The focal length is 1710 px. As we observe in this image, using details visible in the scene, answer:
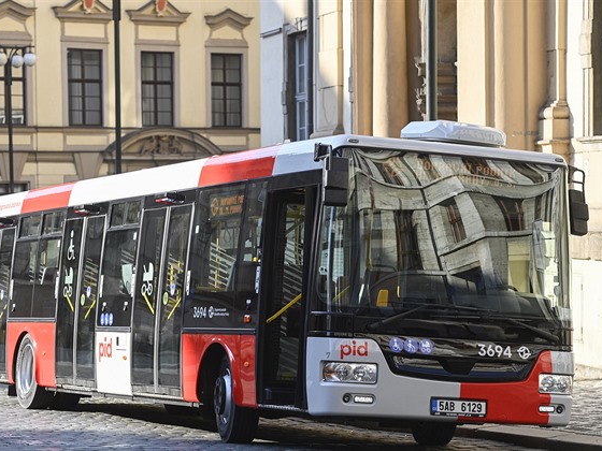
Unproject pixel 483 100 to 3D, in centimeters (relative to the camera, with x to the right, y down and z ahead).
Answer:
(261, -180, 2456)

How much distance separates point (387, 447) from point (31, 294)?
7.38 metres

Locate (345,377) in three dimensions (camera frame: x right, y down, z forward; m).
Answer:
(0.36, 1.23, 13.84)

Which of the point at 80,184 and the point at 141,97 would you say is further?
the point at 141,97

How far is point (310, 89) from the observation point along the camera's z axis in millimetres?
31032

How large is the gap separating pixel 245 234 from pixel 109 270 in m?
3.81

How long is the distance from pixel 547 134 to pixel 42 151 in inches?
1506

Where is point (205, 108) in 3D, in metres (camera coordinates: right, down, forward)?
(-3.48, -4.26, 62.55)

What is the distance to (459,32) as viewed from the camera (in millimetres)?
25278

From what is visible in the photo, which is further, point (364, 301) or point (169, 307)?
point (169, 307)

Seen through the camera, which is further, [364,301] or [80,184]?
[80,184]

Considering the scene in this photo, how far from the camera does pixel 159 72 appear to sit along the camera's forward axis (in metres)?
62.3

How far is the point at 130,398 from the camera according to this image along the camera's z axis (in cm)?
1823

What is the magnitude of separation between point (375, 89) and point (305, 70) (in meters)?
3.28

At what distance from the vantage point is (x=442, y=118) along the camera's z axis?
27.4 meters

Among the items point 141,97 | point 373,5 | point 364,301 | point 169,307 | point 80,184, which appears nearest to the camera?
point 364,301

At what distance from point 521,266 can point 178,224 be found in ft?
13.5

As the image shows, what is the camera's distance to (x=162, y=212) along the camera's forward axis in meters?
17.6

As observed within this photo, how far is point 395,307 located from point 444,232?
2.56ft

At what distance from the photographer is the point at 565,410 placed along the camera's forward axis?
1454 centimetres

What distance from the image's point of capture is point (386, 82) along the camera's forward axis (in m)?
28.2

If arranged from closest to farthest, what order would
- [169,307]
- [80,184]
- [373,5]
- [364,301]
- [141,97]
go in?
[364,301]
[169,307]
[80,184]
[373,5]
[141,97]

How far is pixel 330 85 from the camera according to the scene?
3002 cm
